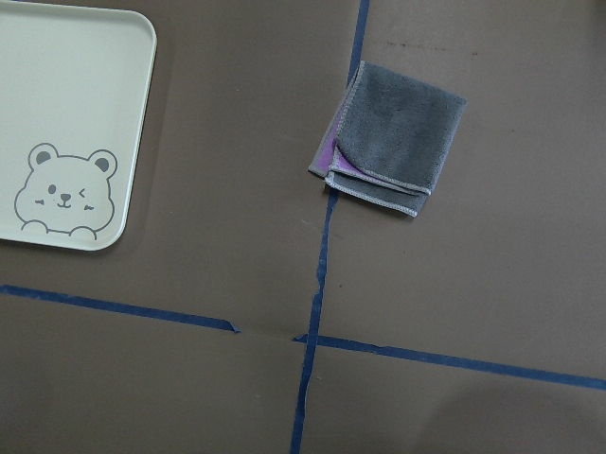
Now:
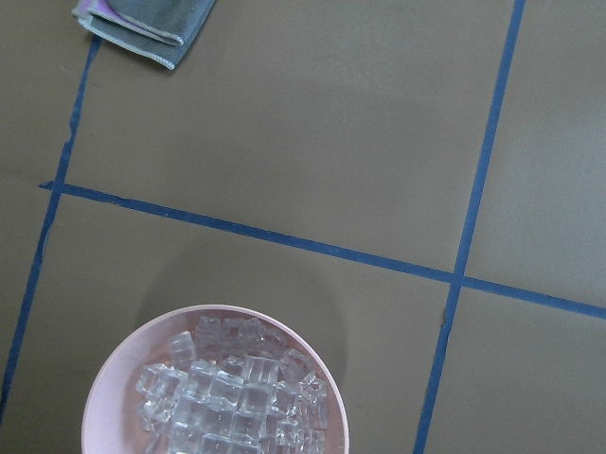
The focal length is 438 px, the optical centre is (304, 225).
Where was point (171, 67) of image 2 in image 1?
[414, 215]
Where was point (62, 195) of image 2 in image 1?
[318, 347]
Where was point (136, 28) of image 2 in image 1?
[378, 181]
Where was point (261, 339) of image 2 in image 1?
out of view
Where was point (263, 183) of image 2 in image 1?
[518, 320]
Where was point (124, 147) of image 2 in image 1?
[374, 295]
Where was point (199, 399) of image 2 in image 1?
out of view
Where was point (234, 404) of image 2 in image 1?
out of view
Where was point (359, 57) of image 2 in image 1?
[594, 189]
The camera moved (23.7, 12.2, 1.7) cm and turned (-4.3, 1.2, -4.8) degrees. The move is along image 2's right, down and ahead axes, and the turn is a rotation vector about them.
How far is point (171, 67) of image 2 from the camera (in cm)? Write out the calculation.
In image 1: (414, 215)
Lens distortion: small
Corrected for the turn = (414, 215) rotated by (4.3, -1.2, 4.8) degrees = (407, 191)
Shift in x = 407 − 171 = 236 px
Pixels from centre = 407 − 304 = 103 px
Depth = (focal length × move right − pixels from centre × move ahead) ÷ shift = (438 × 23.7 − 103 × 1.7) ÷ 236 = (10380.6 − 175.1) ÷ 236 = 10205.5 ÷ 236 = 43.2 cm
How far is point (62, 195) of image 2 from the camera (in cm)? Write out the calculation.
In image 1: (318, 347)
Lens distortion: small
Corrected for the turn = (318, 347) rotated by (4.3, -1.2, 4.8) degrees = (300, 313)
Shift in x = 300 − 62 = 238 px
Pixels from centre = 300 − 304 = -4 px
Depth = (focal length × move right − pixels from centre × move ahead) ÷ shift = (438 × 23.7 − (-4) × 1.7) ÷ 238 = (10380.6 − (-6.8)) ÷ 238 = 10387.4 ÷ 238 = 43.6 cm
